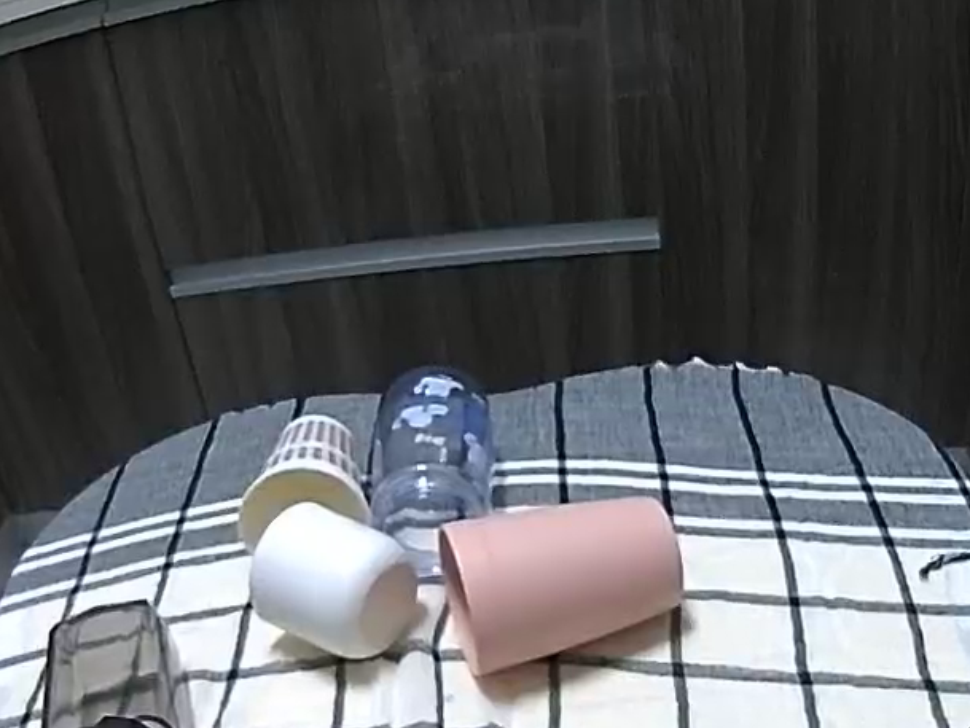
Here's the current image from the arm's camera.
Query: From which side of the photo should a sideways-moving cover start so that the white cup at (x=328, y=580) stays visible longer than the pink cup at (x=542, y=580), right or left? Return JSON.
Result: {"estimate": "right"}
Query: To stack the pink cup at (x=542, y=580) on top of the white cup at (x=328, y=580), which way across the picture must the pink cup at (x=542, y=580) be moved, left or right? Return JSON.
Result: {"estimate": "left"}
